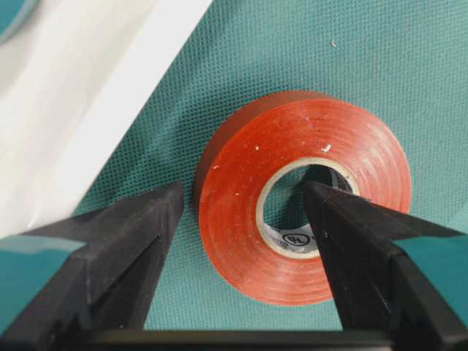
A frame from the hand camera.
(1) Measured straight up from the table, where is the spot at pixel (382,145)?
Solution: 1.8 cm
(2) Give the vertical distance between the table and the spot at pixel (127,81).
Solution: 4.1 cm
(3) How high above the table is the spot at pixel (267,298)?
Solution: 1.7 cm
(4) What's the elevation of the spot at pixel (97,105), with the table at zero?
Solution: 4.1 cm
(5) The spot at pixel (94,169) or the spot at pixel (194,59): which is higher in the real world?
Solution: the spot at pixel (94,169)
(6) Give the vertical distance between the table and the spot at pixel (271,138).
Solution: 1.7 cm
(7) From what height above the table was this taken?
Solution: 15.4 cm
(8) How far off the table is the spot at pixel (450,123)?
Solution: 0.0 cm
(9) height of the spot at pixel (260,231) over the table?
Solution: 1.7 cm
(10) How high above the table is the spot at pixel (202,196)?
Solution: 1.7 cm
